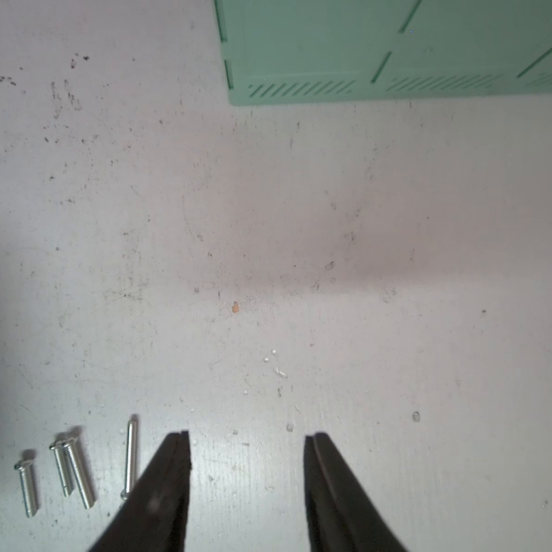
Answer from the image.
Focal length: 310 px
Where is the mint green file organizer located at <447, 47> relative to my fingertips, in my own frame (centimeters)? Reply in plain English.
In the tool frame, the mint green file organizer located at <447, 47> is offset from the fingertips by 9.3cm to the right, 11.3cm up and 11.9cm forward.
